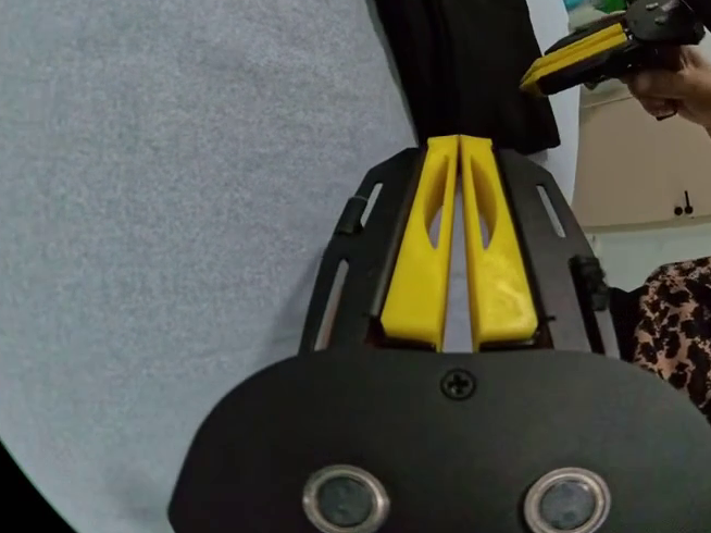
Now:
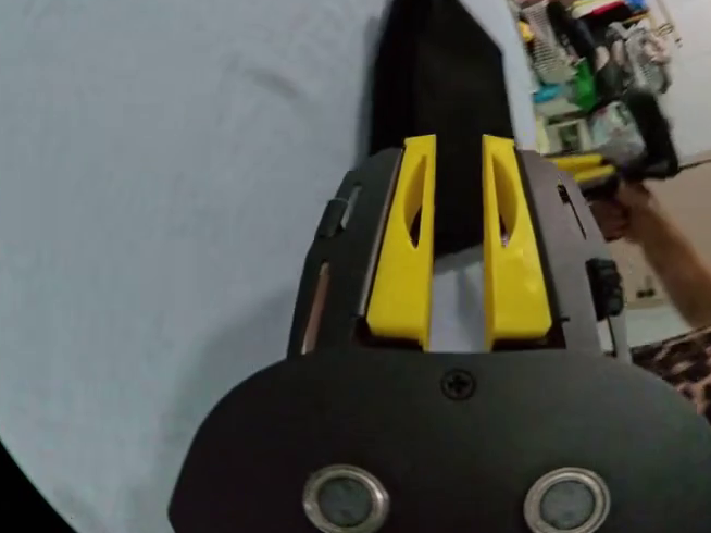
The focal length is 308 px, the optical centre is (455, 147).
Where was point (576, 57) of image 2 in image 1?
out of view
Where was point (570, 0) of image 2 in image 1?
out of view
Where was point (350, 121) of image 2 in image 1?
out of view
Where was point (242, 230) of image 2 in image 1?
[201, 76]
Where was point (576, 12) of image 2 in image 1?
out of view
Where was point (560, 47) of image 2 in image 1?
out of view
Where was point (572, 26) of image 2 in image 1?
out of view
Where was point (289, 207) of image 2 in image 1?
[266, 50]
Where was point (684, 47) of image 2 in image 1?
out of view
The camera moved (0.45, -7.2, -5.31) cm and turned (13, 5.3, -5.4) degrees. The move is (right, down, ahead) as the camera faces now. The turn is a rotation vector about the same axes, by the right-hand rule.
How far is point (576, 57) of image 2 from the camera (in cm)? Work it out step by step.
Match in image 1: out of view, so can't triangulate
Estimated depth ≈ 163.8 cm
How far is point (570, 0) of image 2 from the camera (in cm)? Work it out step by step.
Match in image 1: out of view, so can't triangulate
Estimated depth ≈ 213.4 cm
